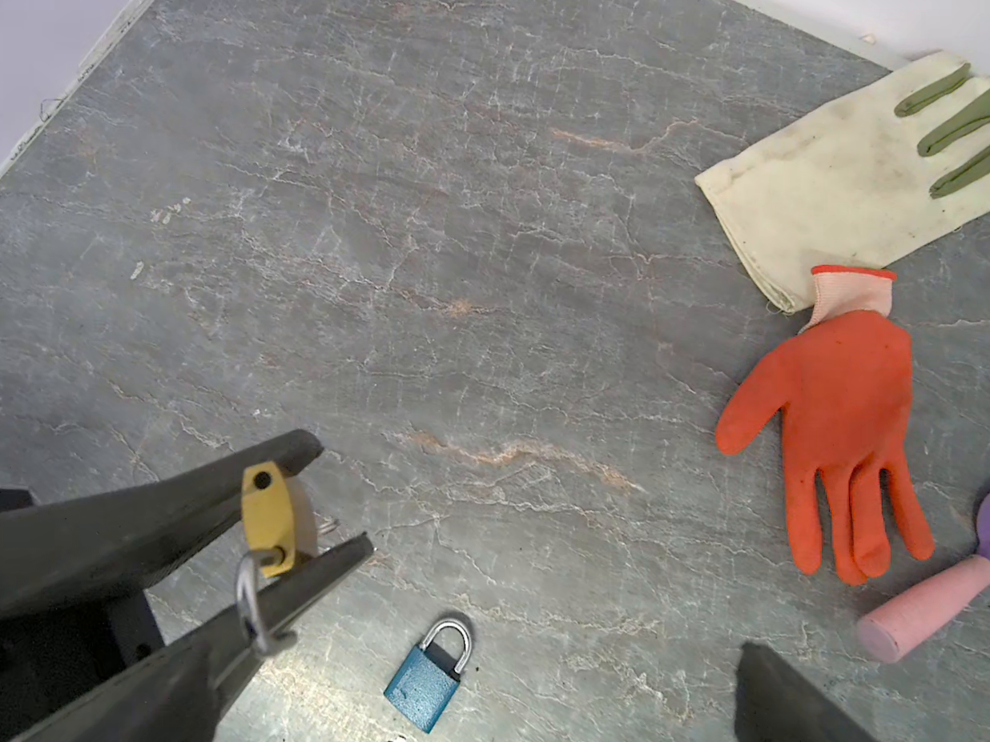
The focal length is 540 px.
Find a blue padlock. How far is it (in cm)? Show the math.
Location: (424, 682)
Edges: (408, 654), (458, 686)
Size in pixels = sqrt((458 - 408)^2 + (686 - 654)^2) = 59 px
Actual size: about 3.7 cm
Distance = focal length * actual size / size in pixels = 540 * 3.7 / 59 = 33.9 cm
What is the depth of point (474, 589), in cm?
37.3
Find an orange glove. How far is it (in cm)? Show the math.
Location: (835, 375)
Edges: (716, 439), (908, 417)
Size in pixels = sqrt((908 - 716)^2 + (439 - 417)^2) = 193 px
Actual size: about 12.6 cm
Distance = focal length * actual size / size in pixels = 540 * 12.6 / 193 = 35.3 cm
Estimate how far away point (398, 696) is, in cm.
34.6
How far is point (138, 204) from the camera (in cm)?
46.6
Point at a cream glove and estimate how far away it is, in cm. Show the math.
Location: (905, 158)
Edges: (839, 97), (918, 247)
Size in pixels = sqrt((918 - 839)^2 + (247 - 97)^2) = 170 px
Actual size: about 13.1 cm
Distance = focal length * actual size / size in pixels = 540 * 13.1 / 170 = 41.6 cm
